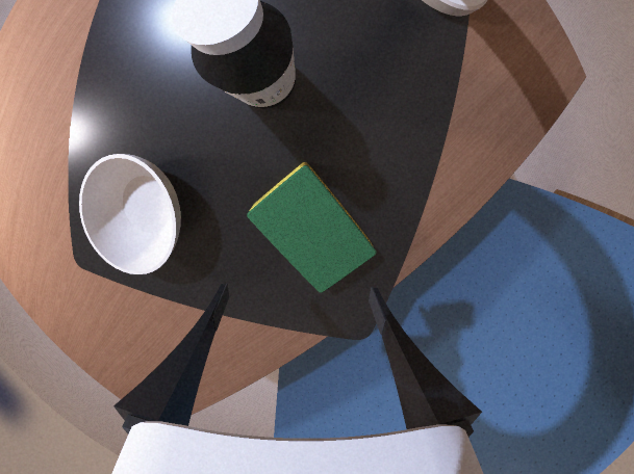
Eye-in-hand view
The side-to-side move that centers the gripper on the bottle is 2.2 cm left.
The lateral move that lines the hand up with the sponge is 0.9 cm right.
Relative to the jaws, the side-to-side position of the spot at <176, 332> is 14.6 cm left.
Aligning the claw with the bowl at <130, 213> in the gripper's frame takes 16.4 cm left and 2.0 cm up.
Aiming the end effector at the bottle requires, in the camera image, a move up.
